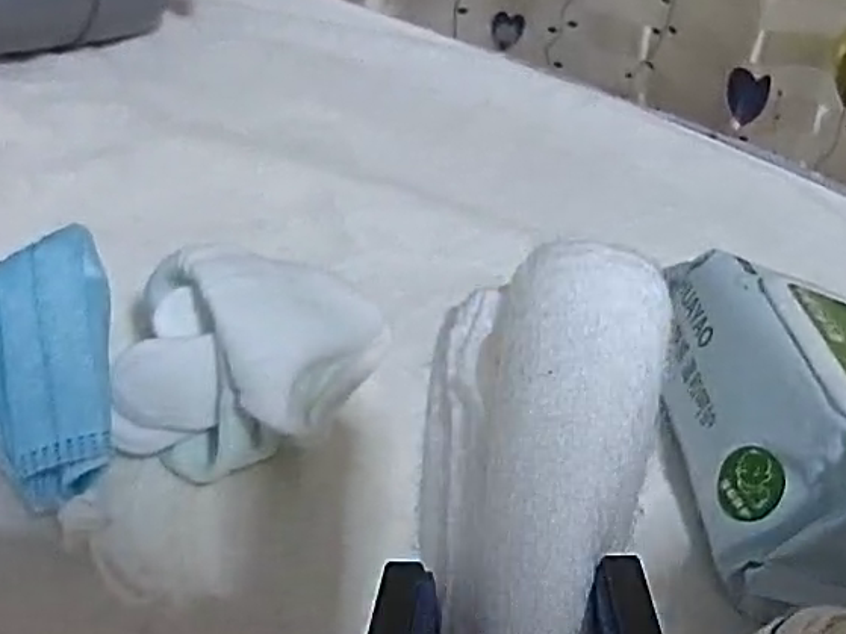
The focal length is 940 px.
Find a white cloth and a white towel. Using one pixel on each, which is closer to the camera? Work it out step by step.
White cloth: pixel (248, 359), depth ≈ 22.2 cm
White towel: pixel (544, 372), depth ≈ 13.3 cm
Depths: 13.3 < 22.2
Answer: white towel
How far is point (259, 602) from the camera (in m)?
0.217
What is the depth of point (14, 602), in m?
0.188
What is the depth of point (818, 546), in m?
0.243
